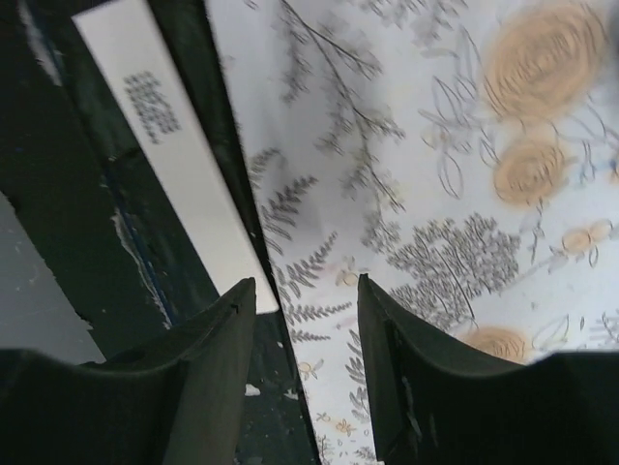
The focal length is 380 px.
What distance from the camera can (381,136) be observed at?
0.15 m

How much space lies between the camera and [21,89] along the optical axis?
0.507 feet

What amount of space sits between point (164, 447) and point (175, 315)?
0.16 metres

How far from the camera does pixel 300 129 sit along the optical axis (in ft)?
0.50

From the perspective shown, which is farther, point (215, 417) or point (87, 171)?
point (87, 171)

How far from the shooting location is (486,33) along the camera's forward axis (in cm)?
12.8

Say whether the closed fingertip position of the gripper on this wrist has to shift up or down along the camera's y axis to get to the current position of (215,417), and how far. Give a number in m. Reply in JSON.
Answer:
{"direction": "down", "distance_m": 0.022}

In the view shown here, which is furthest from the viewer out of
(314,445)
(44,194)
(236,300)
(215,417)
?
(314,445)

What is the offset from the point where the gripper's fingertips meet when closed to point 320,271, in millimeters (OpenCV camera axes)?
(7, -2, 40)

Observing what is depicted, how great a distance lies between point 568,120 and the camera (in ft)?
0.46

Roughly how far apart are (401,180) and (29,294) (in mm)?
217

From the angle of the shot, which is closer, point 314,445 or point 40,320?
point 40,320

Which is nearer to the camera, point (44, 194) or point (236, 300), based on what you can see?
point (236, 300)

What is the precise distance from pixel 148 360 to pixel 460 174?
0.442 ft

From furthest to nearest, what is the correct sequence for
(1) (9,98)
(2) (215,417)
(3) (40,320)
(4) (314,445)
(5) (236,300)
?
(4) (314,445), (3) (40,320), (1) (9,98), (5) (236,300), (2) (215,417)

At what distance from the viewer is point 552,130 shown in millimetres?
143

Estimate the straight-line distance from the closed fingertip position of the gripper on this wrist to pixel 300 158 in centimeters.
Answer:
5.3

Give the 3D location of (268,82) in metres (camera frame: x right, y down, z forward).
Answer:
(-0.016, -0.058, 0.144)

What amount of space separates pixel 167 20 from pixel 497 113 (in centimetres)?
12.6

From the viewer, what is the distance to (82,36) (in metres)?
0.14

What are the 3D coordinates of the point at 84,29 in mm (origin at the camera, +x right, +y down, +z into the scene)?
(-84, -77, 140)

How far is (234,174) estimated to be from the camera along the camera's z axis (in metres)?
0.17

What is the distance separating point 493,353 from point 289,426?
0.15 m

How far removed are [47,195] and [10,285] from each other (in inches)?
2.97

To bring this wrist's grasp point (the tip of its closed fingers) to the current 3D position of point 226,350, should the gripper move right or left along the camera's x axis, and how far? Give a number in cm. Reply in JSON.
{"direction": "left", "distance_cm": 2.0}

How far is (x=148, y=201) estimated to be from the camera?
0.585 feet

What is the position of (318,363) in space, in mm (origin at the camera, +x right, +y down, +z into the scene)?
(5, 75, 225)
